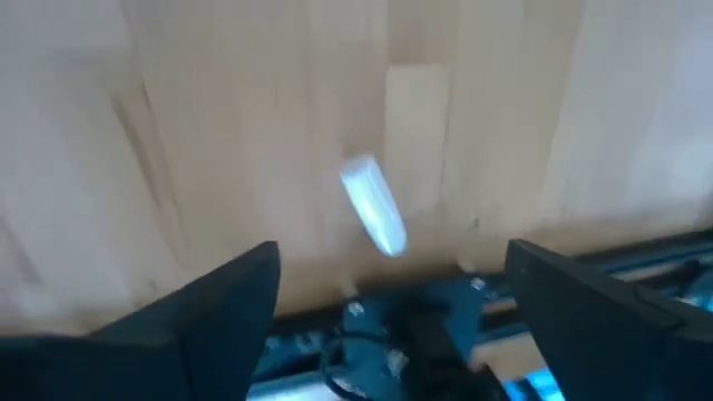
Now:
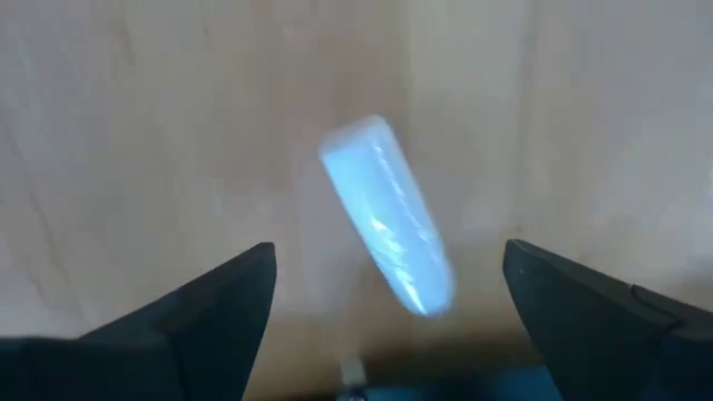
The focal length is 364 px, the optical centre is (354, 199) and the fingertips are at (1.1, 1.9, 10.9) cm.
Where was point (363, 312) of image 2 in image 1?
[356, 254]
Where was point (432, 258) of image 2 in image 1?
[396, 227]
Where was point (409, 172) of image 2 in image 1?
[386, 184]
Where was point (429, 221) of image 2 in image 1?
[396, 205]
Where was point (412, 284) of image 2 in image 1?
[386, 241]
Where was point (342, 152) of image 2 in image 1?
[353, 177]
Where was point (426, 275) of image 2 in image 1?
[393, 236]
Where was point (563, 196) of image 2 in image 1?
[467, 188]
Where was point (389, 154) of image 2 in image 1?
[376, 174]
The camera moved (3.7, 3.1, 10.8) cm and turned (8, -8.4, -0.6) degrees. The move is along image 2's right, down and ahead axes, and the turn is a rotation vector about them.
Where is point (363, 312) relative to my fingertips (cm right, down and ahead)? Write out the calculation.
In image 1: (356, 254)
Lens distortion: small
Corrected for the turn = (356, 254) rotated by (-8, 8.4, 0.6) degrees = (410, 309)
Parallax in x = 410 - 363 = 47 px
Pixels from centre = 410 - 354 = 56 px
Depth = (focal length · move right - pixels from centre · move ahead) / parallax = (364 · 3.7 - 56 · 10.8) / 47 = (1346.8 - 604.8) / 47 = 742 / 47 = 15.8 cm
Right of the camera = (x - centre x) · depth / focal length = (363 - 354) · 15.8 / 364 = 0.4 cm
Down from the camera = (y - centre y) · depth / focal length = (312 - 199) · 15.8 / 364 = 4.9 cm
From the fingertips = (right, down, depth) - fingertips = (0.4, 4.9, 15.8) - (1.1, 1.9, 10.9) = (-0.7, 3.0, 4.9) cm
If I closed now, would that point be between the fingertips? no
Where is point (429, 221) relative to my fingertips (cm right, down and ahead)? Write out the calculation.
In image 1: (396, 205)
Lens distortion: small
Corrected for the turn = (396, 205) rotated by (-8, 8.4, 0.6) degrees = (452, 258)
Parallax in y = 258 - 221 = 37 px
Pixels from centre = 258 - 199 = 59 px
Depth = (focal length · move down - pixels from centre · move ahead) / parallax = (364 · 3.1 - 59 · 10.8) / 37 = (1128.4 - 637.2) / 37 = 491.2 / 37 = 13.3 cm
Right of the camera = (x - centre x) · depth / focal length = (429 - 354) · 13.3 / 364 = 2.7 cm
Down from the camera = (y - centre y) · depth / focal length = (221 - 199) · 13.3 / 364 = 0.8 cm
From the fingertips = (right, down, depth) - fingertips = (2.7, 0.8, 13.3) - (1.1, 1.9, 10.9) = (1.6, -1.1, 2.4) cm
If I closed now, would that point be between the fingertips? no
